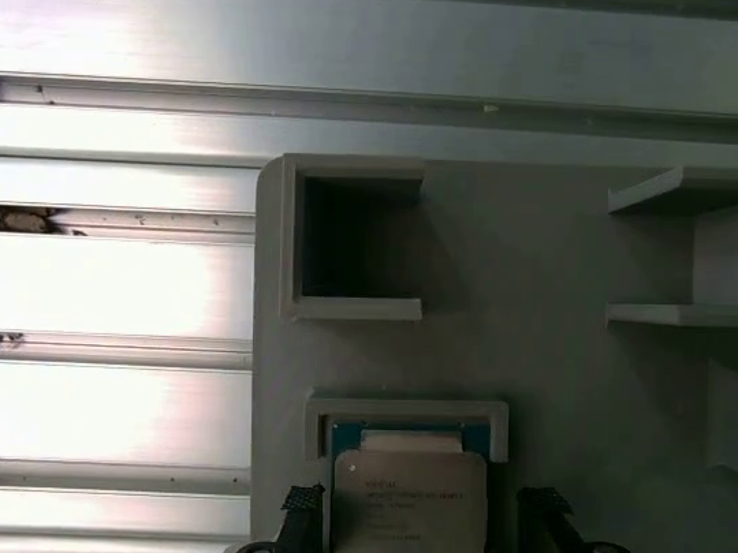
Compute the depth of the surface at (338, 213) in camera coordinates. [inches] Approx. 6.4 in
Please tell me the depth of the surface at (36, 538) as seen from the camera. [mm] Approx. 170 mm
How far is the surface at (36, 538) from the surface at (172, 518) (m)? Approx. 0.044 m
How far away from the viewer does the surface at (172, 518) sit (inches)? Approx. 6.7 in
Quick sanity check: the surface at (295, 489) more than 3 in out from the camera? Yes
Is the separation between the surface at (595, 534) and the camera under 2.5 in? No
